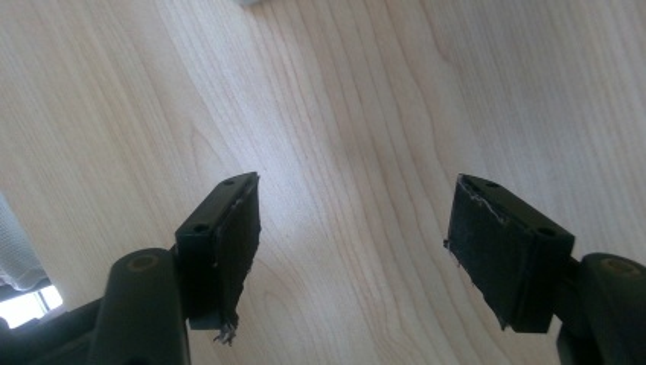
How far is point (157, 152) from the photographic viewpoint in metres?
0.179

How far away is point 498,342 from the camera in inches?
7.04

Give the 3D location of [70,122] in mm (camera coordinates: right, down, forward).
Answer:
(-139, -33, 181)

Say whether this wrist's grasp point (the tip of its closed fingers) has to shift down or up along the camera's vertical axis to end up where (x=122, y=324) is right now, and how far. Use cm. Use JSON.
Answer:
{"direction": "down", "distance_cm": 1.7}

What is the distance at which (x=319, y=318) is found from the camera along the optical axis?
18.8 cm

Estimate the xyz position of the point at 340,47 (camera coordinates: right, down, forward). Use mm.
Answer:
(9, -65, 159)

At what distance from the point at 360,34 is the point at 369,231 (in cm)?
9.9

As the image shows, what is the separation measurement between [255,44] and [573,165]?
16.4 cm

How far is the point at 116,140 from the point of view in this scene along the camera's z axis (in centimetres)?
18.0

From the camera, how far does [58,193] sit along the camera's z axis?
0.190 metres

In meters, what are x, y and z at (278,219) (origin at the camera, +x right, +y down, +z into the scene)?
(-0.024, 0.020, 0.179)

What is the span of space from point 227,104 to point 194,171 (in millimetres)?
41

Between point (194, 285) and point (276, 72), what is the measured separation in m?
0.120

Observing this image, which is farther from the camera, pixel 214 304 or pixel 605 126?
pixel 605 126

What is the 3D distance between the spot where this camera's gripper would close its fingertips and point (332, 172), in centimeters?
6.0

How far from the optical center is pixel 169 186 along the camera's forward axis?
0.182 meters

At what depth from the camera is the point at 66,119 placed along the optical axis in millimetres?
181

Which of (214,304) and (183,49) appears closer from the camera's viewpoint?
(214,304)

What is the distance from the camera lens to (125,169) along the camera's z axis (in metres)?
0.183

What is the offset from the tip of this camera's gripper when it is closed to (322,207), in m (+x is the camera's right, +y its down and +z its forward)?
(-0.009, 0.007, 0.063)

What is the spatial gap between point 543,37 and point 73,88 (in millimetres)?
236

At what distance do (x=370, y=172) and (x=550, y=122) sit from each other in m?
0.087

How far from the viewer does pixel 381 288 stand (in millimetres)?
180

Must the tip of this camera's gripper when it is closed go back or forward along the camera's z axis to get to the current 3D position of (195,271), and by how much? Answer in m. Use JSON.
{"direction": "back", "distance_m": 0.040}

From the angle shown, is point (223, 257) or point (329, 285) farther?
point (329, 285)
